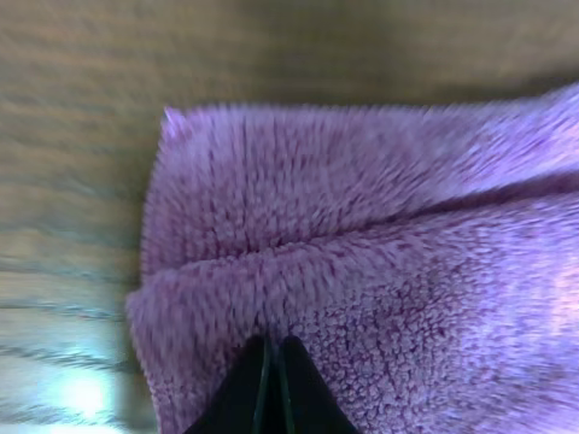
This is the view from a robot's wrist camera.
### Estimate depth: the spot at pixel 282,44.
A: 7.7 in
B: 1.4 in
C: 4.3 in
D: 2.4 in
C

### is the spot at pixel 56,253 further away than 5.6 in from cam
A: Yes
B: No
B

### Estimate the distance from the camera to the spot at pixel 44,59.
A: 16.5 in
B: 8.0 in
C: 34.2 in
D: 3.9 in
D

